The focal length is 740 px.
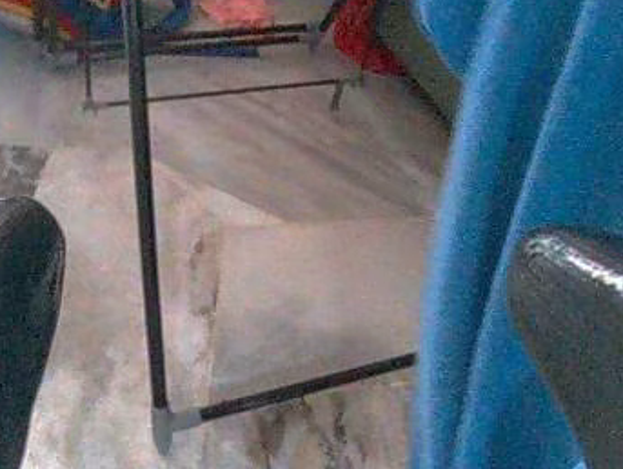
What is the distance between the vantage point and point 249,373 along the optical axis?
0.914m

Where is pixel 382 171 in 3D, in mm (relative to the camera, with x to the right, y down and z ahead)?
(114, -102, 1210)

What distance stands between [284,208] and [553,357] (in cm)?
102.3

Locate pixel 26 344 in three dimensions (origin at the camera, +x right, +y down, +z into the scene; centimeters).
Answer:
(-3.3, 1.3, 8.3)

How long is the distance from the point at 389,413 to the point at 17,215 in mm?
867

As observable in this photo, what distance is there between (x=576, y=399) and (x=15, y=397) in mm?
64

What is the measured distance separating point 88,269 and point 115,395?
193 millimetres

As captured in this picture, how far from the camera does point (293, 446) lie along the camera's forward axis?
2.832 ft

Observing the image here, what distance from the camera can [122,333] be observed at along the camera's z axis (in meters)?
0.918

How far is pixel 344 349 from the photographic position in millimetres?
962

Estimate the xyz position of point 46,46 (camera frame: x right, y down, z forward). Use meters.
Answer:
(-0.433, -0.308, 1.164)

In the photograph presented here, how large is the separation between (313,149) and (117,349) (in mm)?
486

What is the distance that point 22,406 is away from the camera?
0.271ft

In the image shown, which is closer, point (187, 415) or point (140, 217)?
point (140, 217)

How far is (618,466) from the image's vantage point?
8.1cm

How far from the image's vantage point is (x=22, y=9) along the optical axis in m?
1.121

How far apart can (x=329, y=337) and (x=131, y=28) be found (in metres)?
0.500

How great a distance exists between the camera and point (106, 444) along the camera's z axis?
820 millimetres

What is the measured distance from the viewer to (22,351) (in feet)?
0.267
